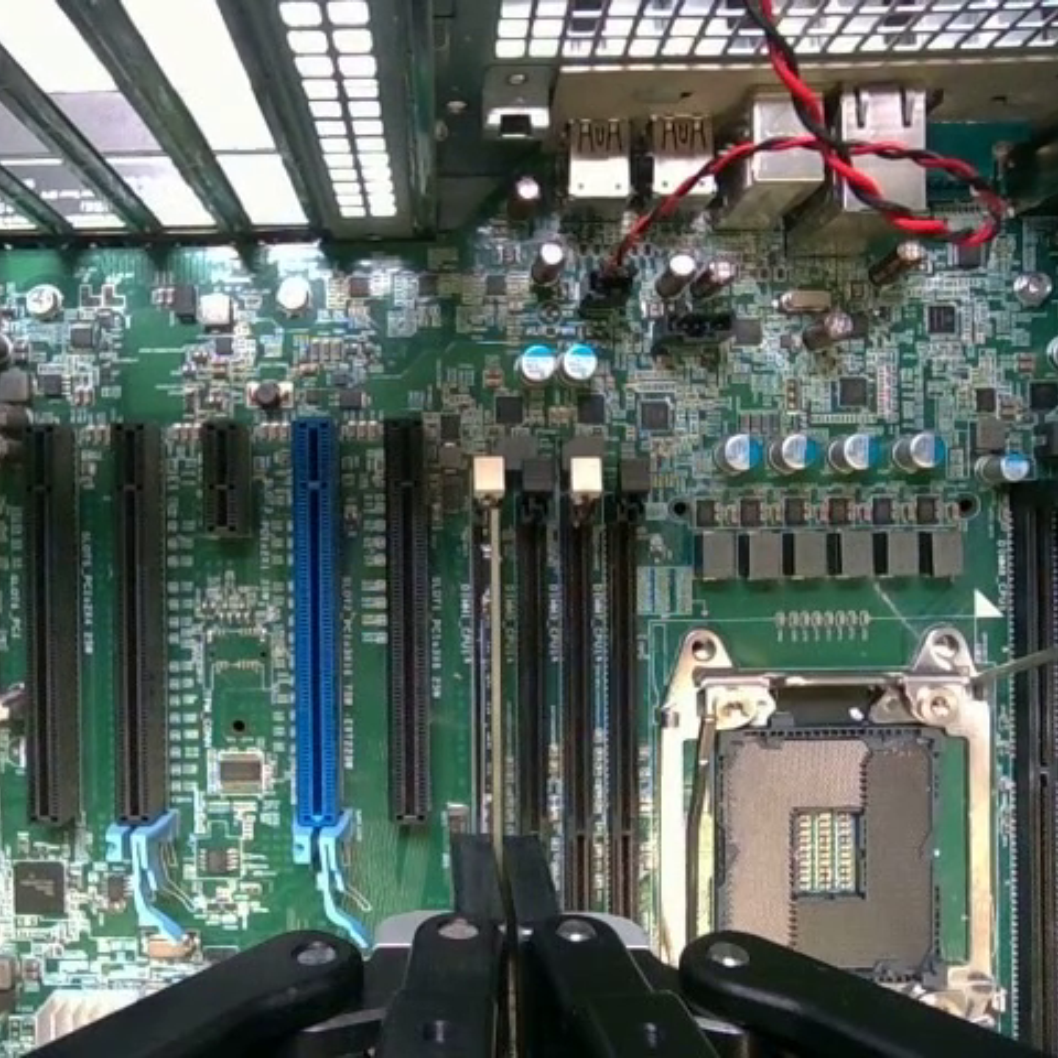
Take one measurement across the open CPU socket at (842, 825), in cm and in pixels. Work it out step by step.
Physical span ≈ 7.6 cm
Endpoints: (662, 825), (990, 825)
Apparent span = 990 - 662 = 328 px
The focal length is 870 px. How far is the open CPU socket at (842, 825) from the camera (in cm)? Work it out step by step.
Distance from the camera = focal length * physical span / apparent span = 870 * 7.6 / 328 = 20.2 cm
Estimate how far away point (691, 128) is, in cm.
18.3
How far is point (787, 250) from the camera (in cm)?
20.0
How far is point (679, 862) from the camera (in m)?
0.199
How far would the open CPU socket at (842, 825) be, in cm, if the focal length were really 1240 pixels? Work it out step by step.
Distance from the camera = focal length * physical span / apparent span = 1240 * 7.6 / 328 = 28.7 cm
